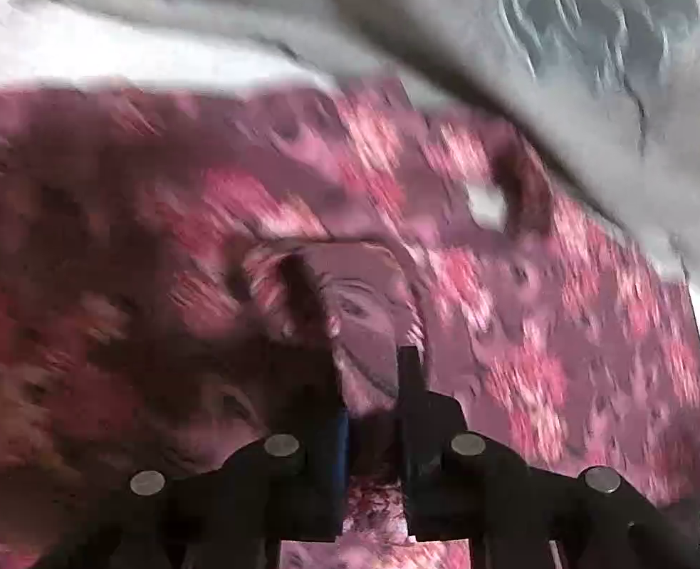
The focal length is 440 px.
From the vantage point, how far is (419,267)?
0.168 meters

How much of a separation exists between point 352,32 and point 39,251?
0.171 meters

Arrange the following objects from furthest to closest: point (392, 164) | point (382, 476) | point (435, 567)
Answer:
point (392, 164) > point (435, 567) > point (382, 476)

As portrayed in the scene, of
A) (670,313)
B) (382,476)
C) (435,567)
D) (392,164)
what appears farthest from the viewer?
(670,313)

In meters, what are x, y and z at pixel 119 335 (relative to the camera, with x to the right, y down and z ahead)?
(-0.066, 0.016, 0.114)

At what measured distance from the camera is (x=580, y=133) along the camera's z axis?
0.732 feet

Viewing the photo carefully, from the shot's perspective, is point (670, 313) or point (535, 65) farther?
point (670, 313)

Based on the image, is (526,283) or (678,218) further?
(678,218)

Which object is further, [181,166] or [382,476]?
[181,166]

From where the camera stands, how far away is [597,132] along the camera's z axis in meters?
0.224

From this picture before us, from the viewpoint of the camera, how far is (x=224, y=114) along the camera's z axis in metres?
0.150

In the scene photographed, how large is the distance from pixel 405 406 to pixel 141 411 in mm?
73

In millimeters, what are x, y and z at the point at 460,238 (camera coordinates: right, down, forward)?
(48, -19, 186)

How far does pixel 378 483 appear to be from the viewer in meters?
0.099

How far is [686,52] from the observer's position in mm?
181

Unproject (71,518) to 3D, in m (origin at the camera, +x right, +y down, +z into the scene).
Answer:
(-0.078, 0.066, 0.092)

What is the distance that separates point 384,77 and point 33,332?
0.183 m

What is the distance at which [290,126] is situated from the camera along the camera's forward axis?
0.517 ft

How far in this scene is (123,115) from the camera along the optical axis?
0.437 feet

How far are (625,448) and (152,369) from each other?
0.230 m

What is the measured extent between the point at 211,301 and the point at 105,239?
38 millimetres

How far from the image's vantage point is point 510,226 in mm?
206

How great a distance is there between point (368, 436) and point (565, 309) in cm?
15.8
